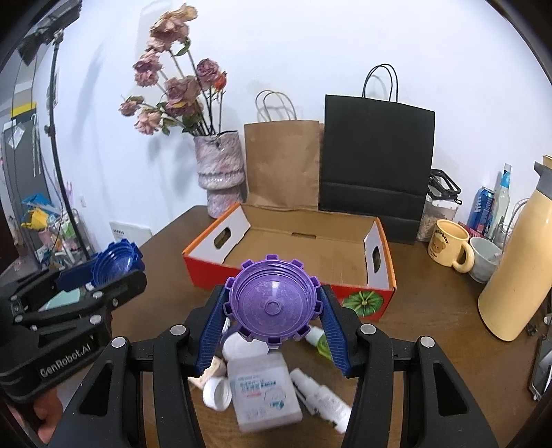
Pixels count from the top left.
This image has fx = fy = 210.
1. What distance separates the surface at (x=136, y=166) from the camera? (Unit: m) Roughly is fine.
about 0.73 m
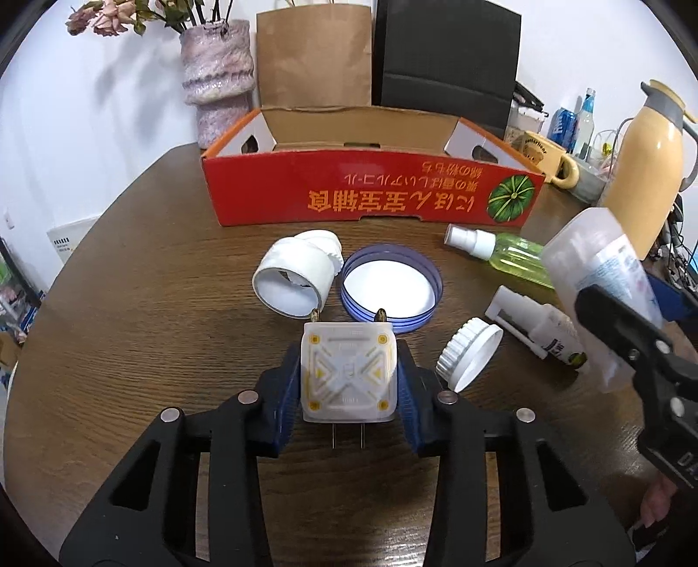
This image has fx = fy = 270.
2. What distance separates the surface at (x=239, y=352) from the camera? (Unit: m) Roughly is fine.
about 0.15 m
